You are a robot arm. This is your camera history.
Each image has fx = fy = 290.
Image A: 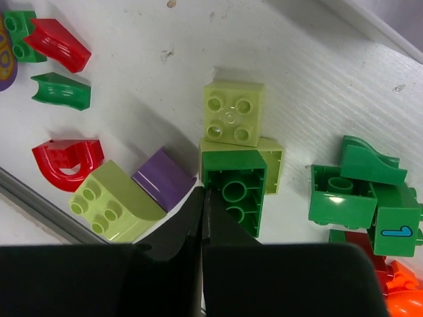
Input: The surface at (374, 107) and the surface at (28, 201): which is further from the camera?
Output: surface at (28, 201)
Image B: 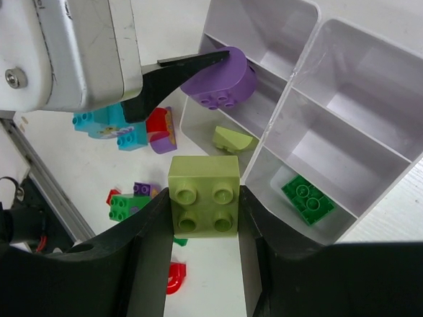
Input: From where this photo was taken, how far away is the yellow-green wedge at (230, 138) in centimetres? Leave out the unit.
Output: 31.9
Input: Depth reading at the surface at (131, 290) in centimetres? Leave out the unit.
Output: 7.0
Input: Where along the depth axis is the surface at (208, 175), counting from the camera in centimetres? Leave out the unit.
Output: 12.9
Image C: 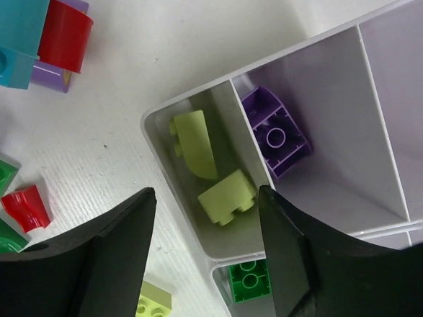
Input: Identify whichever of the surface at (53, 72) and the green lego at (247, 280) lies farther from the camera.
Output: green lego at (247, 280)
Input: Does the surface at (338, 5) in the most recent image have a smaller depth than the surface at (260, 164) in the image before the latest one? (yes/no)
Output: Yes.
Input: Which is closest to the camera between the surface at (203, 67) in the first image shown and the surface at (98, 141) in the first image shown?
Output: surface at (203, 67) in the first image shown
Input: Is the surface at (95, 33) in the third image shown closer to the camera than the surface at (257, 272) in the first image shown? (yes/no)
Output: No.
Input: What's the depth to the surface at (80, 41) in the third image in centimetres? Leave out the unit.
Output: 15.8
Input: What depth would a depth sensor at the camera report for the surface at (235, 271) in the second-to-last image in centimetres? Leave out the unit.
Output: 34.5
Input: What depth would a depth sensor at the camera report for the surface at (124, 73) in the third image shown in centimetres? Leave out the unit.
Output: 20.6
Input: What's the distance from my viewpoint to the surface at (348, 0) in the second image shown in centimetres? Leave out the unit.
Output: 29.5
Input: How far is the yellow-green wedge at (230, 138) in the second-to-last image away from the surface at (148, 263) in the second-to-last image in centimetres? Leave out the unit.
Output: 24.2
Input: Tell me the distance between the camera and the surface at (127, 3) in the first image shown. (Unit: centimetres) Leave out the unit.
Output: 16.4
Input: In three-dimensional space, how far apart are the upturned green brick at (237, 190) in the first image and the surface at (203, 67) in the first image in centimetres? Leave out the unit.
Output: 7.5
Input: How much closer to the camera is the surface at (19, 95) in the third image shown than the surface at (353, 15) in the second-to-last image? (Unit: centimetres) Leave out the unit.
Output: 9.3
